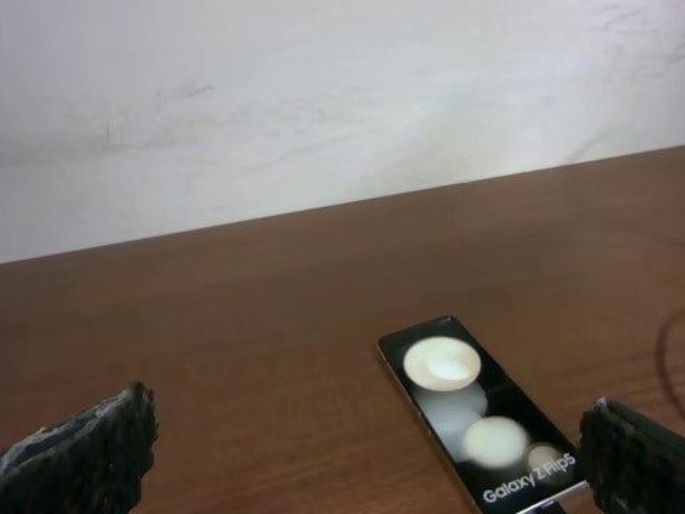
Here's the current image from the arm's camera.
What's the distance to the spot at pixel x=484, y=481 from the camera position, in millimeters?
256 millimeters.

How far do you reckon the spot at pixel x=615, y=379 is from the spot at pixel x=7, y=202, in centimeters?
64.9 centimeters.

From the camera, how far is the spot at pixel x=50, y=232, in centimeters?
58.8 centimeters.

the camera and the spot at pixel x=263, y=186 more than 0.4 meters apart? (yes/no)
Yes.

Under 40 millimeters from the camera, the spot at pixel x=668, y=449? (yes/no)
No.

